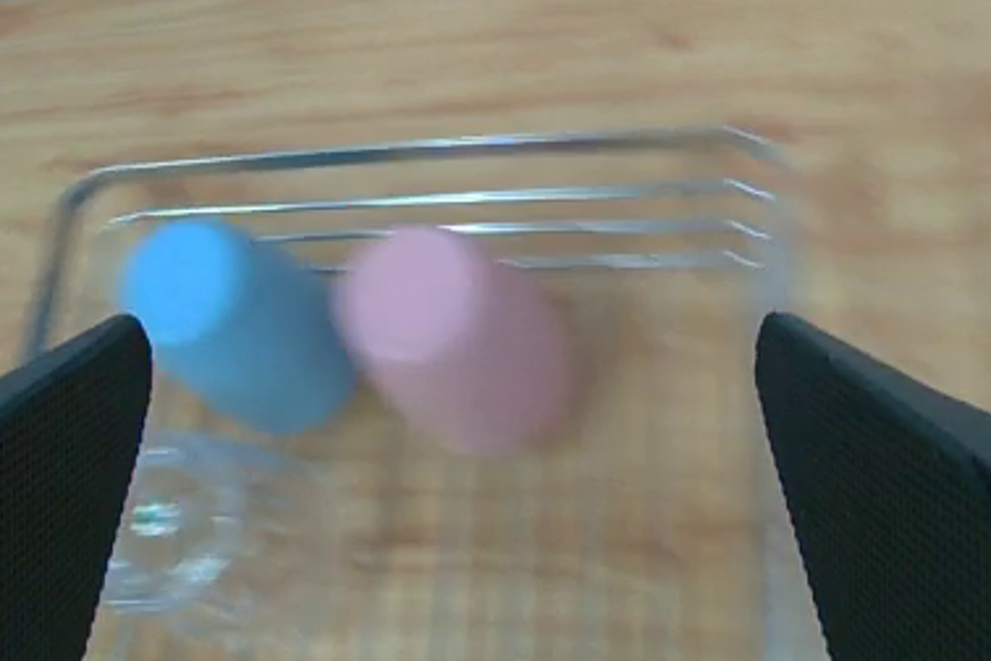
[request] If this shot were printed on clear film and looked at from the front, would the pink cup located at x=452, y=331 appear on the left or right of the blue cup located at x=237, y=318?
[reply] right
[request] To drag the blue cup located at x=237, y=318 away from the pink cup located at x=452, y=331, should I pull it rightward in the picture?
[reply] no
